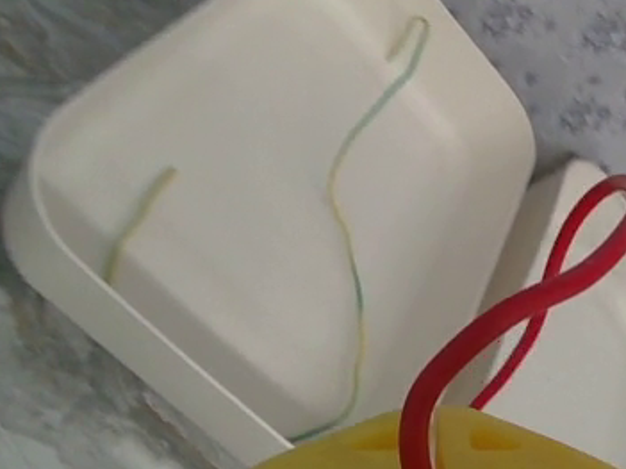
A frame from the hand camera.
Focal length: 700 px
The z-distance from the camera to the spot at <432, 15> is 0.55 m.
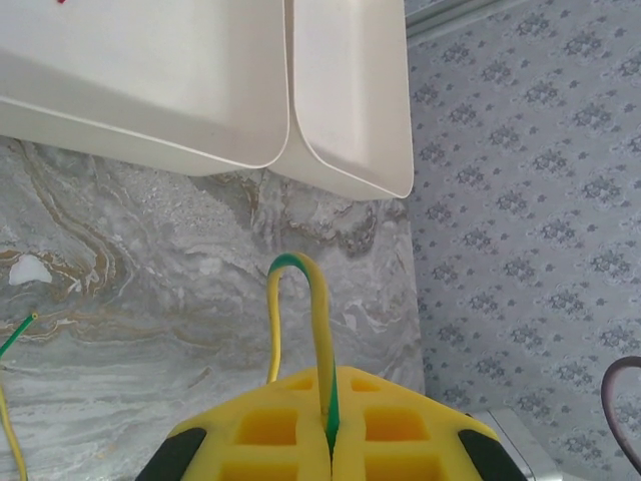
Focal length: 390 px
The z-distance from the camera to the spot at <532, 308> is 0.66 m.
